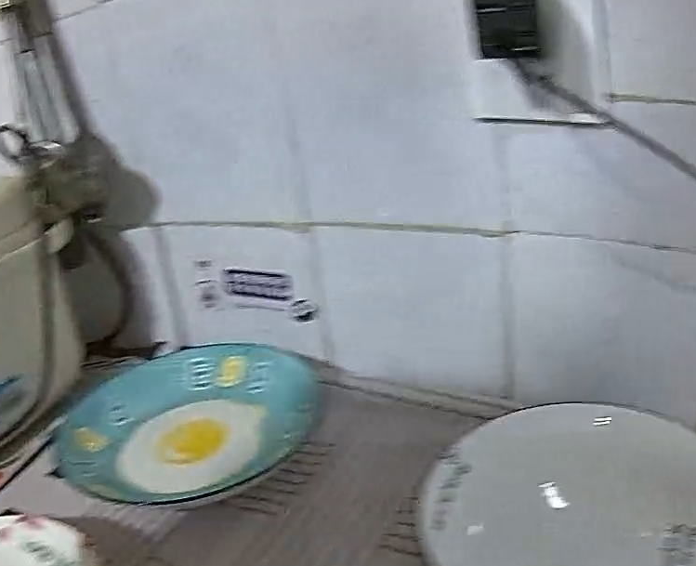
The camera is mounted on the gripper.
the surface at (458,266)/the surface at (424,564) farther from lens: The surface at (458,266)
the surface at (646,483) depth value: 37.5 centimeters
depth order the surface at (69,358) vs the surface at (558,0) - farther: The surface at (69,358)
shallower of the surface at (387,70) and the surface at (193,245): The surface at (387,70)
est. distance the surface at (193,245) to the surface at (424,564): 34.5 centimeters
